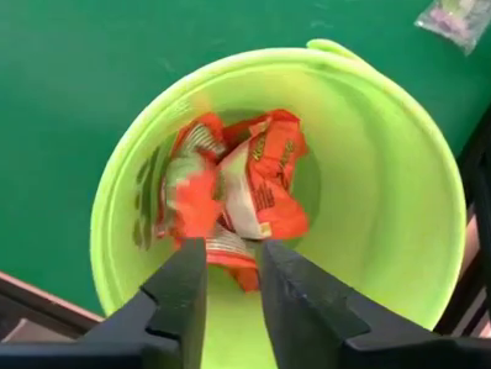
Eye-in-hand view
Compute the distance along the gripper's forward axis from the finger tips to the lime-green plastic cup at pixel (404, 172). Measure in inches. 3.0 inches
